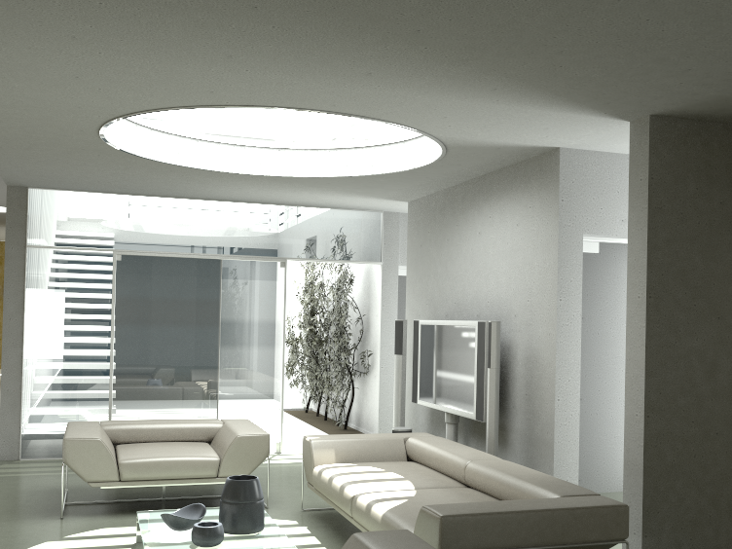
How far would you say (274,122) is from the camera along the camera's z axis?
678 centimetres

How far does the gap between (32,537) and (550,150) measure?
4.37m

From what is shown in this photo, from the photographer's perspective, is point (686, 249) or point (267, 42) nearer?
point (267, 42)

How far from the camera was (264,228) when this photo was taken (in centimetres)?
944

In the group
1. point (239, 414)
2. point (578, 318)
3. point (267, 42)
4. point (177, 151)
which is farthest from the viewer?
point (239, 414)

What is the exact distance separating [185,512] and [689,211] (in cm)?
352

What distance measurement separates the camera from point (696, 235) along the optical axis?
5.11 metres

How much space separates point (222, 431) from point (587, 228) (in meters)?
3.32

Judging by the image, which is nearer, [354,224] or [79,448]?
[79,448]

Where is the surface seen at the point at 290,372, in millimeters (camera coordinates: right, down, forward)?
(-1007, 1310, 11563)

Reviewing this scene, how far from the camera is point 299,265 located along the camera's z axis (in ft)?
45.7

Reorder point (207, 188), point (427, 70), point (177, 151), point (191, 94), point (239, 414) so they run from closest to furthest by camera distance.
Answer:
1. point (427, 70)
2. point (191, 94)
3. point (177, 151)
4. point (207, 188)
5. point (239, 414)

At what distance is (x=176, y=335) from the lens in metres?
9.08

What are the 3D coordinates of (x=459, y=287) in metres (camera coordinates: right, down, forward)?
(0.84, 0.12, 7.64)

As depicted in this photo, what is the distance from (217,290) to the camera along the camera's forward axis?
922 cm

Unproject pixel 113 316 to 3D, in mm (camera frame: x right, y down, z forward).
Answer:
(-2559, 433, 8878)

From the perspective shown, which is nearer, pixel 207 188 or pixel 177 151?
pixel 177 151

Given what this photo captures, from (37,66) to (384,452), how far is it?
11.5 ft

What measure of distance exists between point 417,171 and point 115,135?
94.0 inches

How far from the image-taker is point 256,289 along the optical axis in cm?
934

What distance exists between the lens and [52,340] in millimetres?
8761

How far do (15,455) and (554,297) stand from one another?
223 inches

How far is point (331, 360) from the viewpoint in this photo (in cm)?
1028
